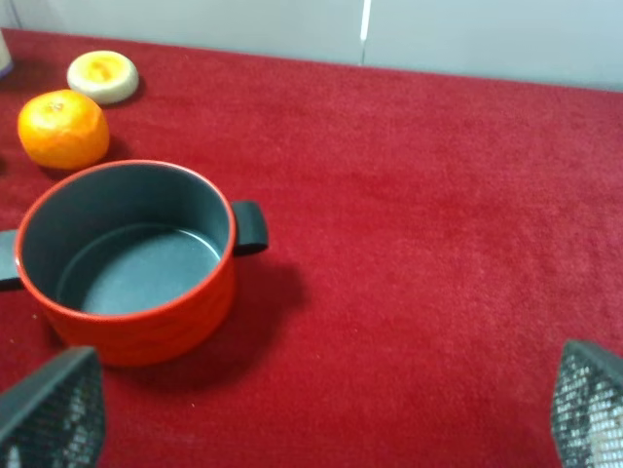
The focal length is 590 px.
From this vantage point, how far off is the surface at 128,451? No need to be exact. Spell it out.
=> three hundred eighty-two millimetres
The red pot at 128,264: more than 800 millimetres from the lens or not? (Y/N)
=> N
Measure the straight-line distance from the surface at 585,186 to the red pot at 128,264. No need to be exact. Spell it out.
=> four hundred twenty-three millimetres
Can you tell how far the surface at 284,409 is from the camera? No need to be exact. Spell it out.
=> four hundred five millimetres
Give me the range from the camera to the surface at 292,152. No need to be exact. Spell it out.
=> five hundred seventy-six millimetres
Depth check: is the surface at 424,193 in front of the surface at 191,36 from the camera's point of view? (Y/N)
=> Y
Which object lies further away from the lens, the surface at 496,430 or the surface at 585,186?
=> the surface at 585,186
